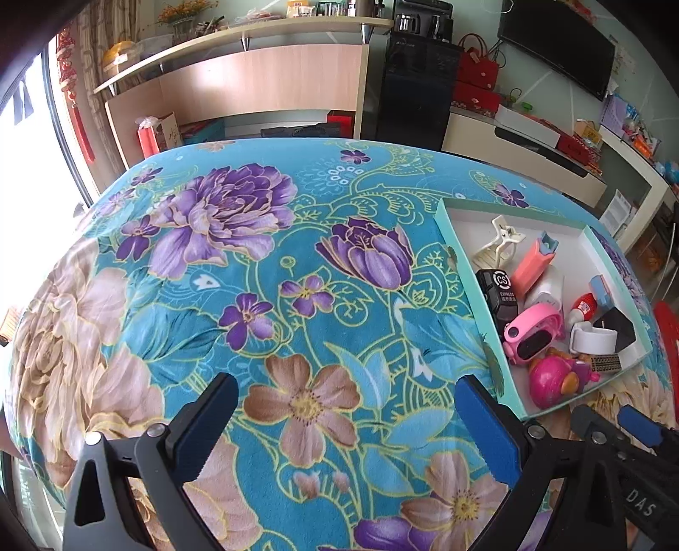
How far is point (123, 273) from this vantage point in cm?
20.6

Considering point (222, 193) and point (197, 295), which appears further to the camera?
point (222, 193)

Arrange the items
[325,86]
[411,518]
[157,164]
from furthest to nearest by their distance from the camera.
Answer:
[325,86]
[157,164]
[411,518]

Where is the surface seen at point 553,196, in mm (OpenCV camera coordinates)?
(392, -193, 345)

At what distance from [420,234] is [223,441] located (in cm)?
25.5

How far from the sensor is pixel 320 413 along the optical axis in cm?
15.5

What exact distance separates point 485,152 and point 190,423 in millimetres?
1511

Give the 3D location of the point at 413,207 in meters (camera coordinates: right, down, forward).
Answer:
(0.080, -0.107, 0.283)

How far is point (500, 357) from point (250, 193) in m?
0.309

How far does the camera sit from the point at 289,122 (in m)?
1.313

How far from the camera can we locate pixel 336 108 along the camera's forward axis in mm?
1110

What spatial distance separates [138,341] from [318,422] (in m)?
0.163

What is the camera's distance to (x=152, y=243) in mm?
231

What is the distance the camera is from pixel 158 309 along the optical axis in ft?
0.614

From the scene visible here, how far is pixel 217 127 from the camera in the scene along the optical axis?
1.241 m

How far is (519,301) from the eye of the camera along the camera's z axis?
0.692 feet

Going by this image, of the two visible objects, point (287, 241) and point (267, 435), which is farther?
point (287, 241)

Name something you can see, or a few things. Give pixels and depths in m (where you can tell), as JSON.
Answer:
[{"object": "pink watch", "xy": [533, 329]}, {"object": "tray", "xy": [461, 263], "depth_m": 0.216}, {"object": "pink doll", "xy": [556, 377], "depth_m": 0.134}, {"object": "white clip", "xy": [501, 242], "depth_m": 0.209}, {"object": "black toy car", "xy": [501, 295], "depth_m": 0.182}, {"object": "flowered tablecloth", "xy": [238, 263], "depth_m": 0.220}]
